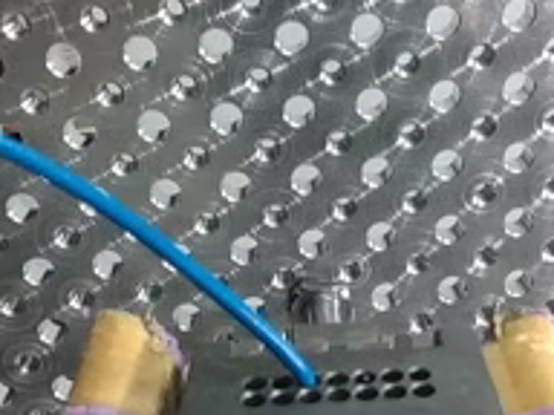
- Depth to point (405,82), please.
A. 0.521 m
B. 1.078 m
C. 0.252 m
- C
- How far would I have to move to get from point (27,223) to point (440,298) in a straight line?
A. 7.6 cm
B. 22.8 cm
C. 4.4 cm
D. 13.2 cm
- D
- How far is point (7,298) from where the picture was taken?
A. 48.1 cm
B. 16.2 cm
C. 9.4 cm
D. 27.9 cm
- D
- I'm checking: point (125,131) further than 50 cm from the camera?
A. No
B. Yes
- A
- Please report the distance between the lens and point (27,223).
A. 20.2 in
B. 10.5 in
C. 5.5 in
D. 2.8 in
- B
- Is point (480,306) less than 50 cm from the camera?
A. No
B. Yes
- B
